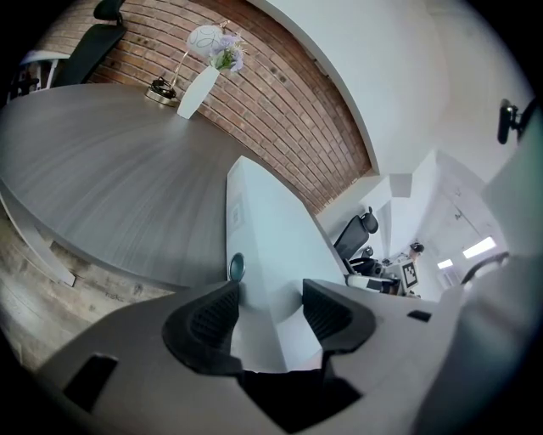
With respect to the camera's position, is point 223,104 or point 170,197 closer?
point 170,197

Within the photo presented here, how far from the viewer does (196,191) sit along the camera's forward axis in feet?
0.617

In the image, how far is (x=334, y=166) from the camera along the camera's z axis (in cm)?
97.2

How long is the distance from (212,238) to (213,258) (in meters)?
0.029

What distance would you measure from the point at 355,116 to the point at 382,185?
0.685 meters

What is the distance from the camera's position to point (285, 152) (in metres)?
0.820

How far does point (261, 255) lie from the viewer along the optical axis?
0.337 feet

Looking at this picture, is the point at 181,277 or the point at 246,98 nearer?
the point at 181,277

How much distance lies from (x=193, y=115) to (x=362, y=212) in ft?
4.959

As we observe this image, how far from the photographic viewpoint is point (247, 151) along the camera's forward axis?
0.673 metres

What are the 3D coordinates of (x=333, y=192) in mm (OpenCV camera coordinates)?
(609, -244, 1170)

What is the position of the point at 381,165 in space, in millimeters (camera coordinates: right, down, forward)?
(948, -450, 863)

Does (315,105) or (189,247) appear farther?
(315,105)

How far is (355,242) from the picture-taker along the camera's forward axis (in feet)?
3.844

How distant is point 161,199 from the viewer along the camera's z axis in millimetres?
132

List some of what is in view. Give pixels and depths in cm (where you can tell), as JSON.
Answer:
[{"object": "brick wall", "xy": [279, 93]}, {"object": "folder", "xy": [272, 228], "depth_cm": 12.9}]

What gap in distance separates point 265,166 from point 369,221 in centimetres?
109.3

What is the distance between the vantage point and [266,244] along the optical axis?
0.369 ft
